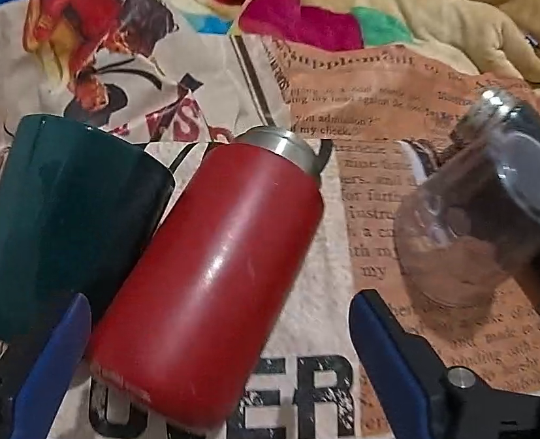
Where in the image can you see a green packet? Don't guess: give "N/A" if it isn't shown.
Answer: N/A
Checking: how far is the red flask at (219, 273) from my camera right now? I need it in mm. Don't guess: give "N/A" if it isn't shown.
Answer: 139 mm
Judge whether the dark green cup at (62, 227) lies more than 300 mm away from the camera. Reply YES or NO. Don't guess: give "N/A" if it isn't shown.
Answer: NO
